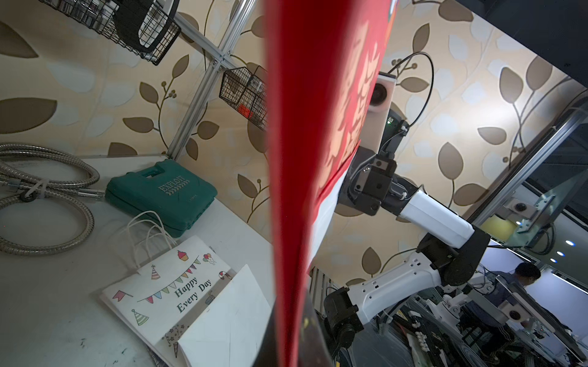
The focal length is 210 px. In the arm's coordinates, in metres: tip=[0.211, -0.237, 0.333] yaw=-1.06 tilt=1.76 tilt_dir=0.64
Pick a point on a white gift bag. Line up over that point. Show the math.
White gift bag: pixel (169, 295)
Where the gripper would land: below the image
Error right in the image ≈ -0.082 m
Error up in the image ≈ 0.233 m
Image right, in the arm's axes = (cos(yaw), sin(yaw)) = (cos(-1.06), sin(-1.06)) = (0.489, -0.872)
Image up, in the arm's axes = (-sin(yaw), cos(yaw)) = (0.872, 0.489)
Move = error right × image right + error up × image up = -0.082 × (0.489, -0.872) + 0.233 × (0.872, 0.489) = (0.163, 0.185) m
New position = tip + move = (0.211, -0.237) + (0.163, 0.185) = (0.374, -0.052) m
Length of the move = √(0.163² + 0.185²) = 0.247 m
Lined up to begin with (within 0.02 m)? 0.247 ≥ 0.02, so no
